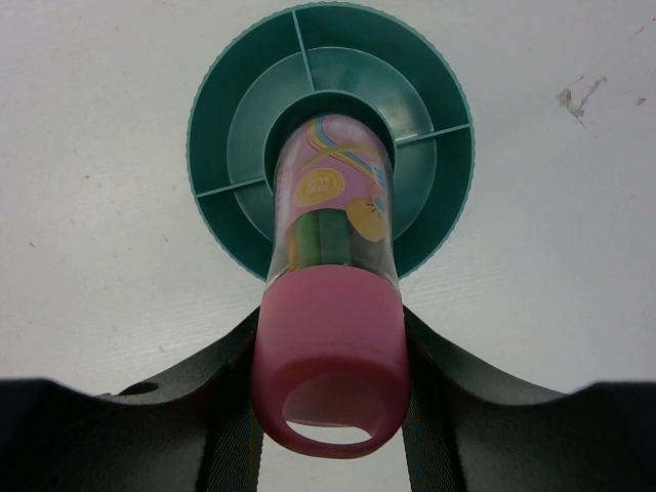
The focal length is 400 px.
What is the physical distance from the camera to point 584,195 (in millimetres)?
305

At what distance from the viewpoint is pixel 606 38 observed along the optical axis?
28.1 centimetres

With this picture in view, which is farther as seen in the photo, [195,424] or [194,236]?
[194,236]

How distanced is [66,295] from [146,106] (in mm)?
166

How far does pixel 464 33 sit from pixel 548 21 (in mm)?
59

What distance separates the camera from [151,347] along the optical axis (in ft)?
1.091

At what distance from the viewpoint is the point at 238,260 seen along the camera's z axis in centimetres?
21.5

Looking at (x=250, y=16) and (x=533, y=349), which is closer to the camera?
(x=250, y=16)

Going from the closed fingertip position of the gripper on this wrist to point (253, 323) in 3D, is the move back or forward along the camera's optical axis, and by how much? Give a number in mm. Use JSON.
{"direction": "back", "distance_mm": 37}

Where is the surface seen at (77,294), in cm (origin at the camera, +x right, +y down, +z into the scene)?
(-20.9, 3.4, 32.2)

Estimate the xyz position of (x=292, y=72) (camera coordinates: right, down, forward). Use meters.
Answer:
(-0.023, -0.097, 0.216)

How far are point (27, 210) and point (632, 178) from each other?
1.522 feet

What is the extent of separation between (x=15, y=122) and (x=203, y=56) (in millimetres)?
148

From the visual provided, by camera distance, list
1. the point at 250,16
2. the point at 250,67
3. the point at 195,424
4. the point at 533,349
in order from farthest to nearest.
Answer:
the point at 533,349 > the point at 250,16 > the point at 250,67 > the point at 195,424

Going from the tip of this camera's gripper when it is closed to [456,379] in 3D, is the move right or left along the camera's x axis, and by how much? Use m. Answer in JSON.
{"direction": "right", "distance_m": 0.024}

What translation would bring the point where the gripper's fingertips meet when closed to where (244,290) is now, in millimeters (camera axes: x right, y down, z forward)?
(-72, 13, 172)

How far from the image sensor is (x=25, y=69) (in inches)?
11.21

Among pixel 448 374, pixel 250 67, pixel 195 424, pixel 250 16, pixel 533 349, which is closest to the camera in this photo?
pixel 195 424

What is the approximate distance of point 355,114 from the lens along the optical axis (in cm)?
16.9

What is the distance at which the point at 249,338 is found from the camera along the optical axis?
0.337 feet

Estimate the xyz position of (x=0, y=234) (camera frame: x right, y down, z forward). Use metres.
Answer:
(-0.262, -0.014, 0.311)

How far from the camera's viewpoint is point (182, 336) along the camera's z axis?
330 mm

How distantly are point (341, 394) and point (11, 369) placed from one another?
14.72 inches

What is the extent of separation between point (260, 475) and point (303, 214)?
71 millimetres

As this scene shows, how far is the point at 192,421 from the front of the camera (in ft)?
0.157

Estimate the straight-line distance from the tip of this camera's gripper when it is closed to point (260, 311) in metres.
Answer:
0.043

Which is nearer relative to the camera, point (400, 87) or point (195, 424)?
point (195, 424)
